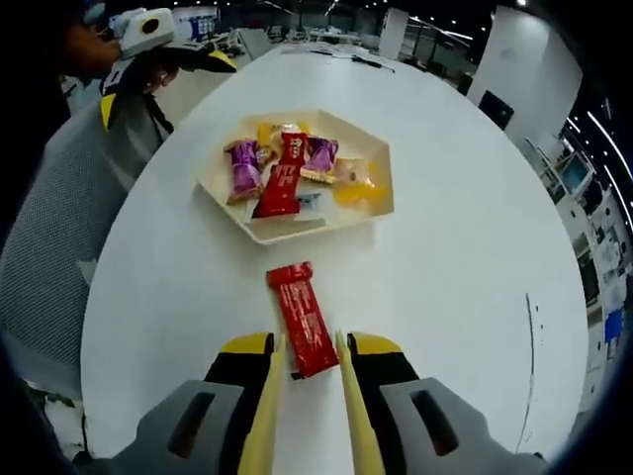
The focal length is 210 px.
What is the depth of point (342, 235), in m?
0.195
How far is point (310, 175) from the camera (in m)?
0.202
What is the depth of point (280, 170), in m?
0.201
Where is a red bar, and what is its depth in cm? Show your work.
Position in the image: (306, 318)
Endpoints: (285, 325), (322, 314)
Size in pixels = sqrt((322 - 285)^2 + (325 - 314)^2) = 39 px
Physical size ≈ 2.7 cm
Depth = focal length * physical size / size in pixels = 210 * 2.7 / 39 = 14.5 cm
